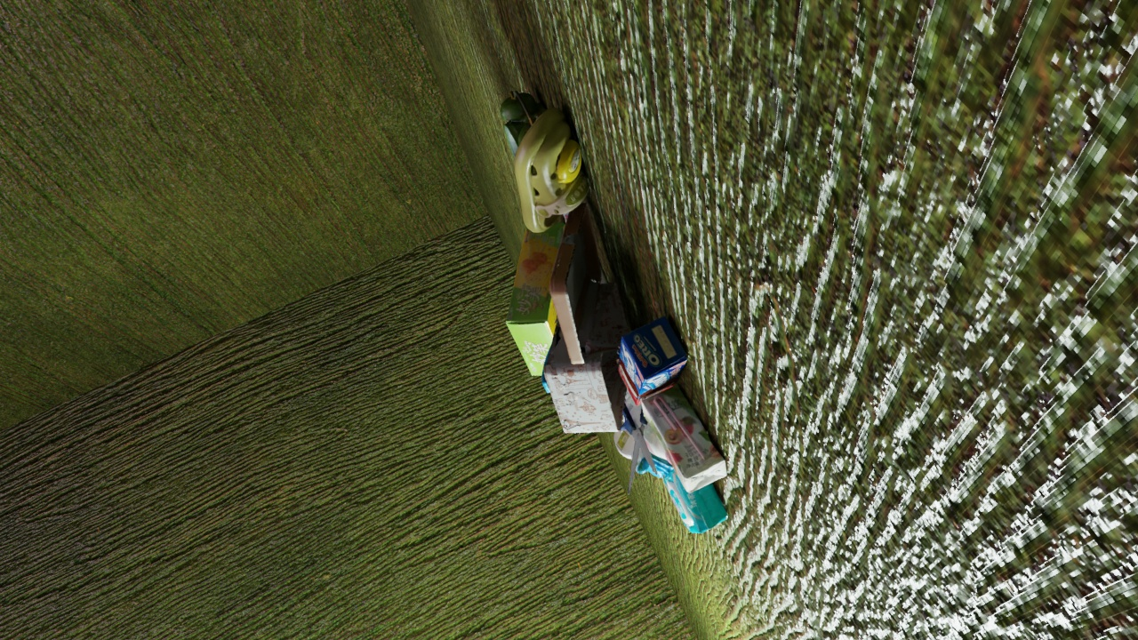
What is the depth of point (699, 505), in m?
1.091
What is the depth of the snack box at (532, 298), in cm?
134.7
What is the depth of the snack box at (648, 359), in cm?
95.9
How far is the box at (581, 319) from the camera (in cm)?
105.4
